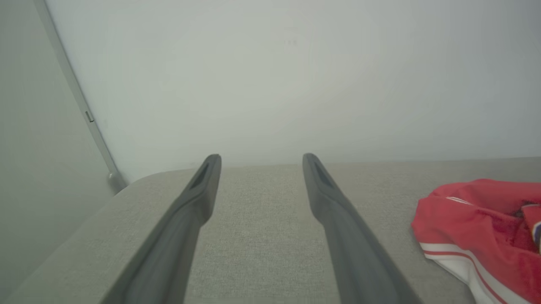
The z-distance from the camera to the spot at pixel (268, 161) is 67 cm.
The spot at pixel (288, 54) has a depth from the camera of 54 cm.
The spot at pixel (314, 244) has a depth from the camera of 26 cm.
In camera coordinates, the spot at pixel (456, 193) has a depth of 25 cm.
